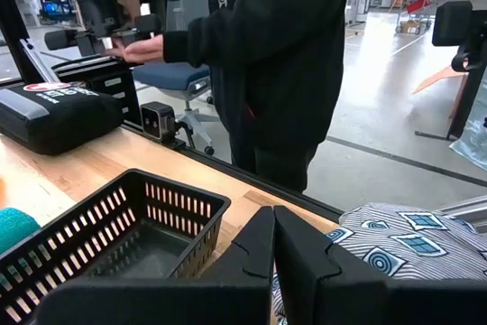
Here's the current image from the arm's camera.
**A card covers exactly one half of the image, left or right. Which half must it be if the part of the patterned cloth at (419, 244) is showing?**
left

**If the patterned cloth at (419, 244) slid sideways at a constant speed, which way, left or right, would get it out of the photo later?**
left

